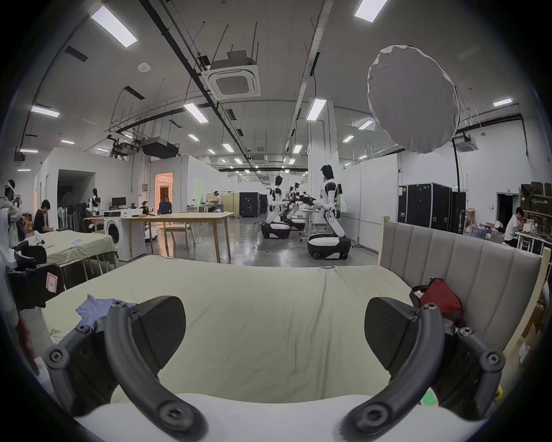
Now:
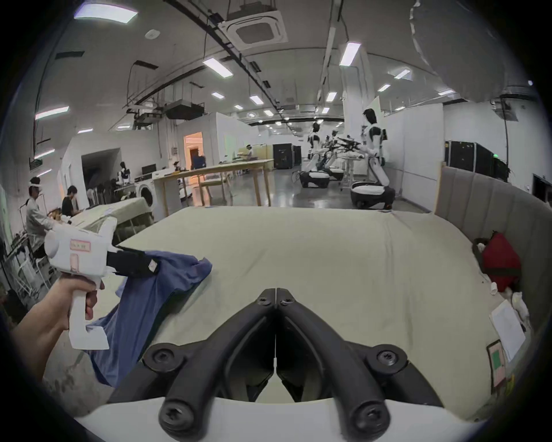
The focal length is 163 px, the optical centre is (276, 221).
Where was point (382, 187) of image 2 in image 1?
[337, 238]
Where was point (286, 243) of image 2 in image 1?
[228, 301]
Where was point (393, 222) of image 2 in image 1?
[332, 279]
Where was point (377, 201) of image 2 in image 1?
[332, 251]
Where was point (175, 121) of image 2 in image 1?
[150, 158]
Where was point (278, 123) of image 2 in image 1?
[247, 170]
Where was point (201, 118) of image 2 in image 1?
[174, 158]
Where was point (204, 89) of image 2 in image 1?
[182, 130]
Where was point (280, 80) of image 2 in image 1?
[252, 130]
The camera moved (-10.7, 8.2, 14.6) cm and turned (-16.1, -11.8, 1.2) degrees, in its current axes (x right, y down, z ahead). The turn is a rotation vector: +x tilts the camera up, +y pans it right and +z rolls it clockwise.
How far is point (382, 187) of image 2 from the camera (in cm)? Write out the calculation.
Same point in image 1: (337, 238)
Lens distortion: too large to triangulate
Depth ≈ 205.8 cm
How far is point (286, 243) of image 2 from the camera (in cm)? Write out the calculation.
Same point in image 1: (228, 301)
Lens distortion: too large to triangulate
Depth ≈ 65.0 cm
